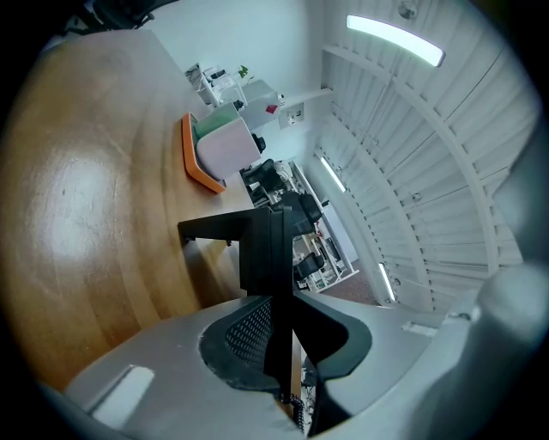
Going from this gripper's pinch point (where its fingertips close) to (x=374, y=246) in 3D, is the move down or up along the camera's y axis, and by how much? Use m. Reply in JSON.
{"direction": "down", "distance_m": 0.622}

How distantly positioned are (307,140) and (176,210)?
3701mm

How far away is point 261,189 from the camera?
105.3 cm

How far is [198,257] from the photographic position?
0.112m

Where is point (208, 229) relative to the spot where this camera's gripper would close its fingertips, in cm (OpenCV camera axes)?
(-7.1, -4.6, 0.4)

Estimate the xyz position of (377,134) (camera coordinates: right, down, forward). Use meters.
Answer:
(1.632, -1.398, 1.544)

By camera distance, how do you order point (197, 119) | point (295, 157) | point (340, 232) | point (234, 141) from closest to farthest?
point (234, 141) → point (197, 119) → point (295, 157) → point (340, 232)

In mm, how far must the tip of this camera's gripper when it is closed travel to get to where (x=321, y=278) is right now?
3324

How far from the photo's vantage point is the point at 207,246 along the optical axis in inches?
5.20

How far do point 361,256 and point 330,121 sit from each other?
138.94 inches

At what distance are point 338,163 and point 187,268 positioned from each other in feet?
12.530

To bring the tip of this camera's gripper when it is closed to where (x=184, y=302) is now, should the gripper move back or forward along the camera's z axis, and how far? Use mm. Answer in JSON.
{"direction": "back", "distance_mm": 38}

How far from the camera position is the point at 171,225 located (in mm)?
94

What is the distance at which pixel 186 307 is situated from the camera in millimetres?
71

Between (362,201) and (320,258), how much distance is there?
190.1cm

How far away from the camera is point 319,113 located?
2.198 m

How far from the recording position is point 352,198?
127.34 inches

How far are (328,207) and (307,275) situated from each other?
10.786ft

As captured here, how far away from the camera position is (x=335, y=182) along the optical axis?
11.760 ft

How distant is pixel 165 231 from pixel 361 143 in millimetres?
2959

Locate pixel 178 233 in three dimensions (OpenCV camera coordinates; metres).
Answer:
(-0.087, 0.011, 0.100)

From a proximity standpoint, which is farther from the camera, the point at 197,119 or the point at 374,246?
the point at 374,246

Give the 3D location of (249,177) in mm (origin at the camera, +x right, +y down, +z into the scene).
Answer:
(-400, -649, 1857)

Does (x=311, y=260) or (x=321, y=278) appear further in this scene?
(x=321, y=278)

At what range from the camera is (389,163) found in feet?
5.323

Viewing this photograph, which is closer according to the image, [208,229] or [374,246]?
[208,229]

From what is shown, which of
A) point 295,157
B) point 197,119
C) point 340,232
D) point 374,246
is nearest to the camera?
point 197,119
